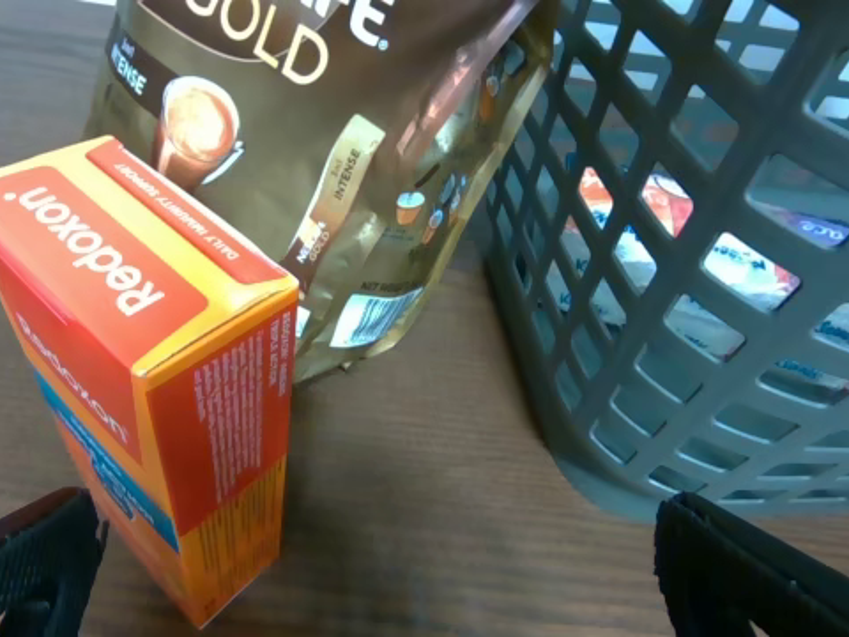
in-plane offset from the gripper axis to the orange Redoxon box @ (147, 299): left: 42 millimeters; up: 29 millimeters
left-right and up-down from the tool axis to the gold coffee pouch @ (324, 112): left: 20 millimeters; up: 46 millimeters
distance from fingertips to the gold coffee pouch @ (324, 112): 175 millimeters
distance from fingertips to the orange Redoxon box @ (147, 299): 57 millimeters
